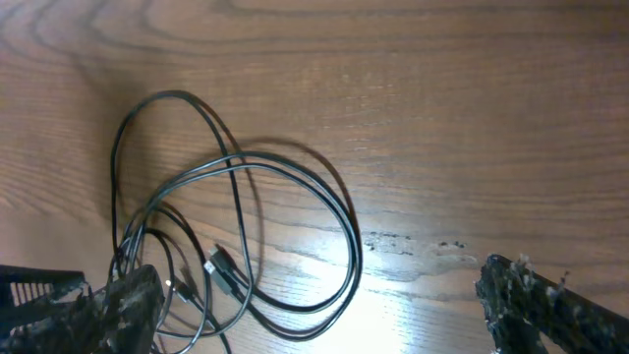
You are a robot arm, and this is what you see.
* **camera depth of the spot at pixel [340, 281] (inches):** 10.9
* **the spot at pixel [251, 93] distance from viewpoint (inches):** 11.4
* **camera distance the spot at pixel [191, 278] minus the spot at pixel [537, 46] (inches):** 5.8
* **camera depth of the spot at pixel [440, 139] (inches):** 9.1
* **camera range to the spot at pixel [617, 234] (inches):** 7.7
* **the spot at pixel [330, 269] distance to camera (inches):** 11.0
* **estimated 3D distance, the spot at pixel [617, 234] to the spot at pixel [440, 139] (inches):** 4.7
